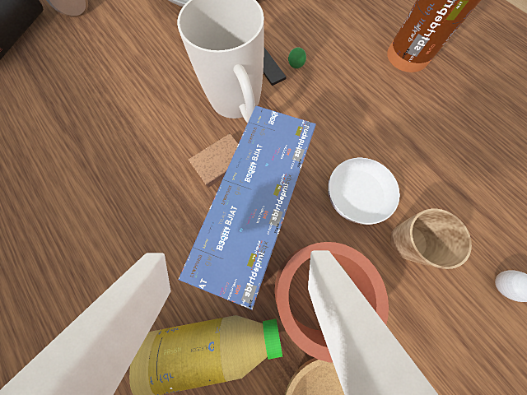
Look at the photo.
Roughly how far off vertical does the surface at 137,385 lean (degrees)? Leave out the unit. 72
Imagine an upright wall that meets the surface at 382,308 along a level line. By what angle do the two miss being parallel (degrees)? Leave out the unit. 90
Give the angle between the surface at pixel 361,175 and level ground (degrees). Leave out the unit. 1
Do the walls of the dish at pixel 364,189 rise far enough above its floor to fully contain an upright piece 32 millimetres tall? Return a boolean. false
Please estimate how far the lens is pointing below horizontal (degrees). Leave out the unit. 74
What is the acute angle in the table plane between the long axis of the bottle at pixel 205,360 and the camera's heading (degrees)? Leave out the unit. 82
